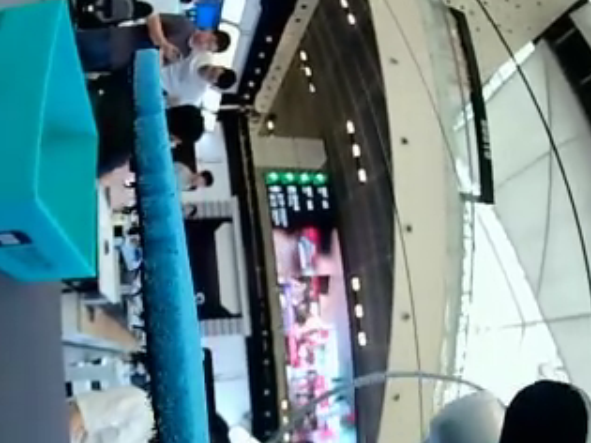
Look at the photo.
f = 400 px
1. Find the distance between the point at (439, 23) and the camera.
approximately 5.58 metres
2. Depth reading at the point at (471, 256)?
approximately 5.22 metres
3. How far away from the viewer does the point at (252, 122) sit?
approximately 7.62 metres
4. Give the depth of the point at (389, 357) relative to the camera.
approximately 5.77 metres
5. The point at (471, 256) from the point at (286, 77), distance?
approximately 4.93 metres
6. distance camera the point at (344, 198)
approximately 7.11 metres
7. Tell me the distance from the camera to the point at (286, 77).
approximately 7.82 metres
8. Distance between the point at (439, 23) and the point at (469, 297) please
approximately 4.20 metres
